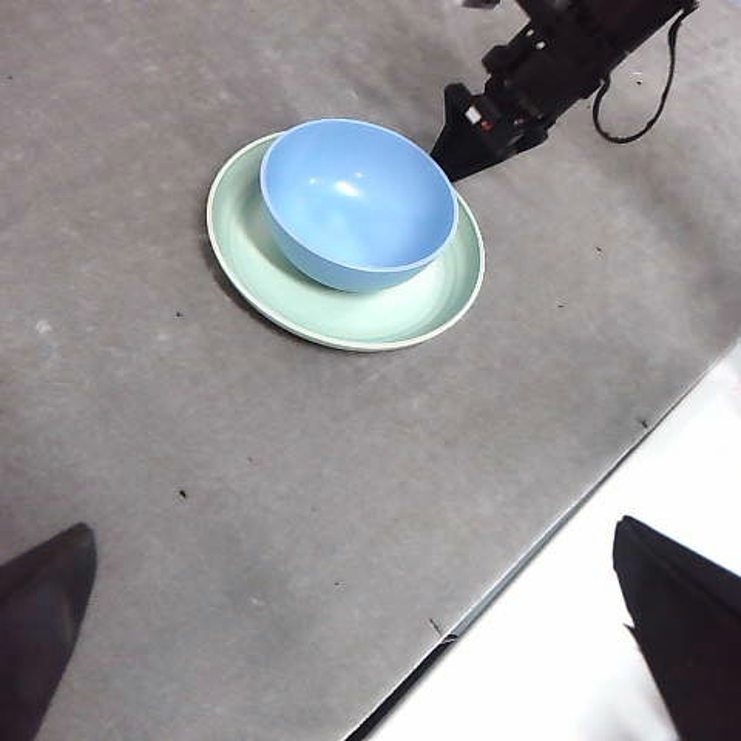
How far to the side of the end effector does the shallow mint-green plate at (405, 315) lie? Give it in cm. Round it. right 3
How far away along the pointing direction is the blue bowl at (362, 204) from the gripper fingertips? Give it in cm. Round it. Number only. 44
How far to go forward till I'm level with the shallow mint-green plate? Give it in cm. Round it. Number only. 37
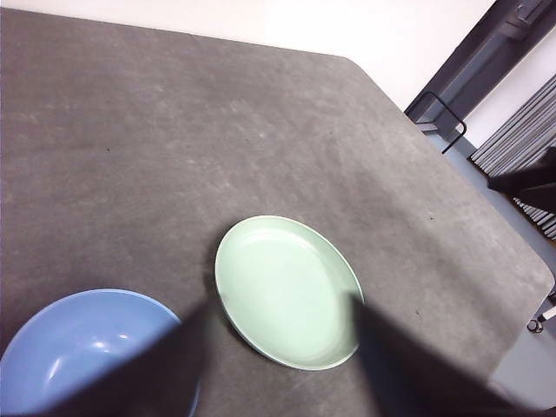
How far to the side of the end effector does the blue bowl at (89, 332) lie? Give it in cm. Round it. left 16
How far away along the pointing direction is the blue bowl from the gripper fingertips? Give it in cm. Round it. Number only. 17
How far to go forward till I'm level with the shallow mint-green plate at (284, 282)? Give it in cm. Round it. Number only. 32
